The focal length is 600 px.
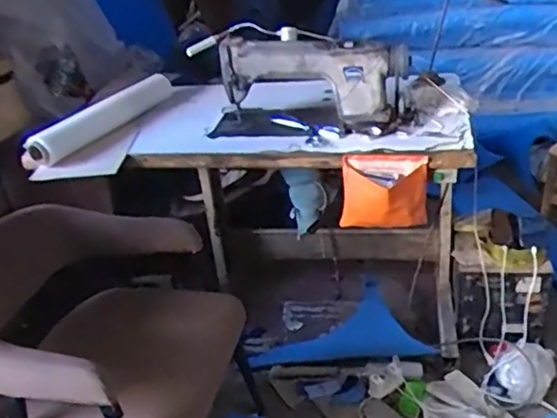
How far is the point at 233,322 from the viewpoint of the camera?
4.795 feet

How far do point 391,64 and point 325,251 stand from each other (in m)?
0.831

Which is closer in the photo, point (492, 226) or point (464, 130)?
point (464, 130)

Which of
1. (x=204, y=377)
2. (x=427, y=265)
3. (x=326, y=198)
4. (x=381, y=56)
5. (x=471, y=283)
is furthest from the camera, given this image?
(x=427, y=265)

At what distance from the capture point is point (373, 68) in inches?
58.97

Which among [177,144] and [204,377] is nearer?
[204,377]

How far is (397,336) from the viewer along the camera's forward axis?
190.6cm

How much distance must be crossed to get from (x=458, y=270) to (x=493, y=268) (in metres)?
0.146

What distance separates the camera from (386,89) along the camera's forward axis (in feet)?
5.072

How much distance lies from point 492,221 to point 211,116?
932mm

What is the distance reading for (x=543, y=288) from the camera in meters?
1.762

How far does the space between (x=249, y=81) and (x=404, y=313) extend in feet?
3.239

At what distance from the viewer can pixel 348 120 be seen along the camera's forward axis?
1539 mm

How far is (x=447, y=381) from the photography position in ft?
5.966

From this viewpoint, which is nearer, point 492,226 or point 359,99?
point 359,99

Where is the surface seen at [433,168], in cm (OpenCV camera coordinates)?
(37.5, -9.7, 144.3)

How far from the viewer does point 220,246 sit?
2363 mm

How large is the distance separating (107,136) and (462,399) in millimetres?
1313

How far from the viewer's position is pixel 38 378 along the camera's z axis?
3.567ft

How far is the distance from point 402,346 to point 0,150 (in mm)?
1341

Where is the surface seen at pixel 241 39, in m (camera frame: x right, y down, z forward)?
(-0.097, -0.449, 1.575)

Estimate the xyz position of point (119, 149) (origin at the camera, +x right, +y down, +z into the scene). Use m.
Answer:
(-0.420, -0.156, 1.572)

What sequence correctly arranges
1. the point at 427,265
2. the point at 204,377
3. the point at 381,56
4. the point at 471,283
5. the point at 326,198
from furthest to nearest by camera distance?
1. the point at 427,265
2. the point at 471,283
3. the point at 326,198
4. the point at 381,56
5. the point at 204,377
